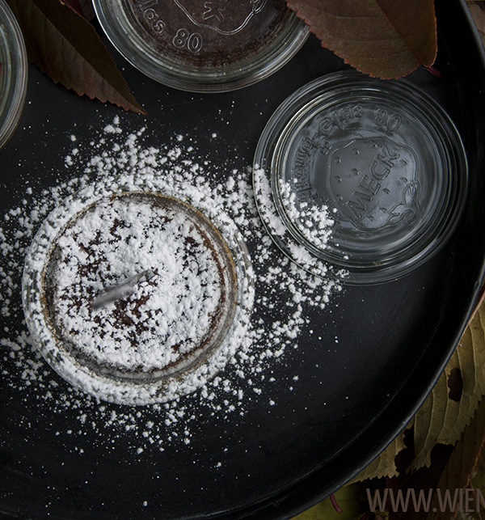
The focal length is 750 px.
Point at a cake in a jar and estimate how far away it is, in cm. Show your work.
Pixel: (153, 302)
Opposite edges: (45, 297), (234, 276)
Size in the image = √((234 − 45)² + (297 − 276)²) = 190 px
True size ≈ 7.5 cm
Distance from the camera = focal length × true size ÷ size in the image = 750 × 7.5 ÷ 190 = 29.6 cm
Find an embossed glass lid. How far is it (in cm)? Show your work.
Pixel: (360, 178)
Opposite edges: (255, 158), (465, 196)
Size in the image = √((465 − 255)² + (196 − 158)²) = 213 px
True size ≈ 8.6 cm
Distance from the camera = focal length × true size ÷ size in the image = 750 × 8.6 ÷ 213 = 30.3 cm
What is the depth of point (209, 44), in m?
0.296
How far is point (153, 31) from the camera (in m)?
0.296
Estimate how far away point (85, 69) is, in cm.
28.6
